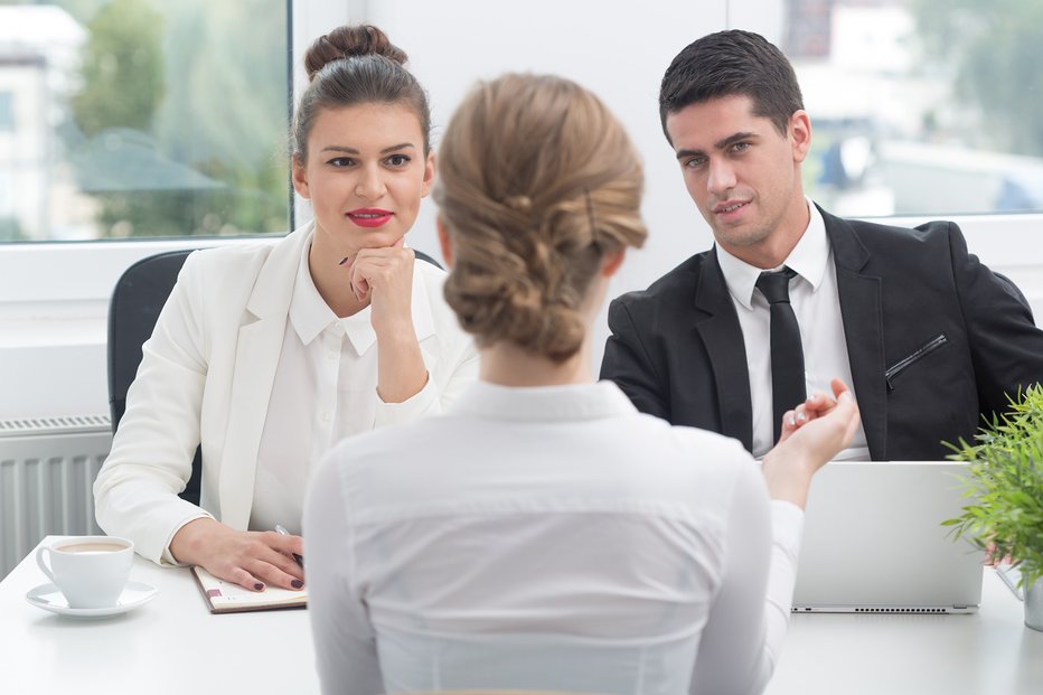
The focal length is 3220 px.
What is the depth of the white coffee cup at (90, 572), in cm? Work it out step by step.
Opposite edges: (36, 562), (132, 562)
Physical size ≈ 9.1 cm
Size in pixels = 132 - 36 = 96 px
Distance = focal length * physical size / size in pixels = 3220 * 9.1 / 96 = 305.2 cm
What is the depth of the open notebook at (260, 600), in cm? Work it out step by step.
Opposite edges: (196, 583), (306, 605)
Physical size ≈ 10.8 cm
Size in pixels = sqrt((306 - 196)^2 + (605 - 583)^2) = 112 px
Distance = focal length * physical size / size in pixels = 3220 * 10.8 / 112 = 310.5 cm
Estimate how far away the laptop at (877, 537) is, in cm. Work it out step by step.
Opposite edges: (799, 558), (984, 558)
Physical size ≈ 17.4 cm
Size in pixels = 984 - 799 = 185 px
Distance = focal length * physical size / size in pixels = 3220 * 17.4 / 185 = 302.9 cm
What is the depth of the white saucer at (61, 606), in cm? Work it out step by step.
Opposite edges: (25, 597), (156, 594)
Physical size ≈ 12.4 cm
Size in pixels = sqrt((156 - 25)^2 + (597 - 594)^2) = 131 px
Distance = focal length * physical size / size in pixels = 3220 * 12.4 / 131 = 304.8 cm
